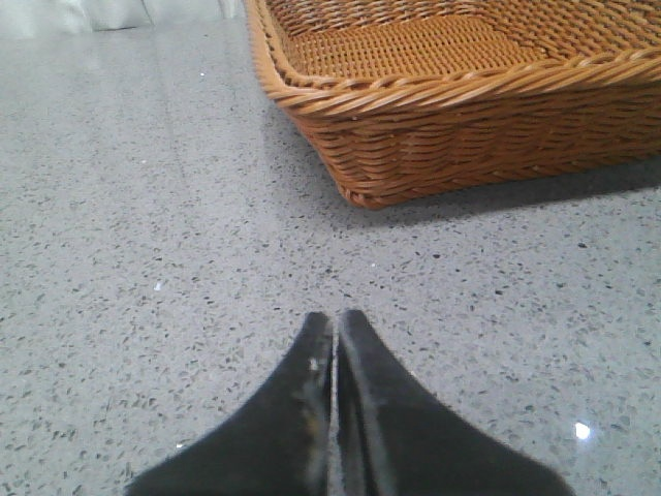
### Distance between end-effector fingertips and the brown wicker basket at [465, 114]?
The brown wicker basket at [465, 114] is 11.9cm away.

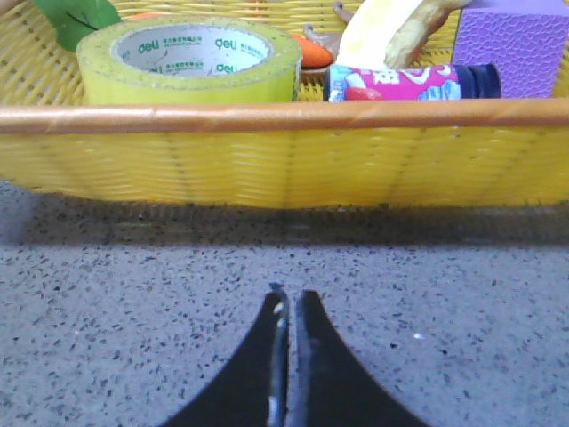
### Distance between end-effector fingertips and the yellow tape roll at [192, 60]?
The yellow tape roll at [192, 60] is 20.2cm away.

